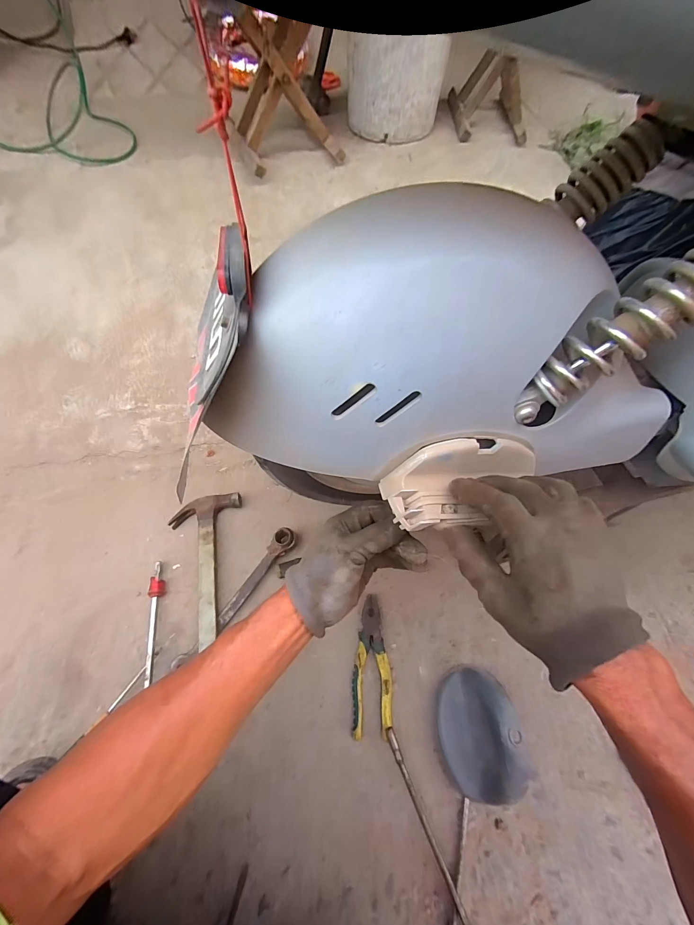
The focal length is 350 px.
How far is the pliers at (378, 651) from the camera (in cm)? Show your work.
Edge pixels: (362, 609), (362, 738)
Real size across the view: about 19.9 cm
Size in pixels = 738 - 609 = 129 px
Distance = focal length * real size / size in pixels = 350 * 19.9 / 129 = 54.0 cm
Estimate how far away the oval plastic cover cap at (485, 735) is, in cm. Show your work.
Edge pixels: (461, 665), (503, 806)
Real size across the view: about 20.1 cm
Size in pixels = sqrt((503 - 461)^2 + (806 - 665)^2) = 147 px
Distance = focal length * real size / size in pixels = 350 * 20.1 / 147 = 47.9 cm
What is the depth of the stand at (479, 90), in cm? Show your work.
Edge pixels: (516, 57), (516, 144)
Real size across the view: about 26.5 cm
Size in pixels = 144 - 57 = 87 px
Distance = focal length * real size / size in pixels = 350 * 26.5 / 87 = 106.6 cm
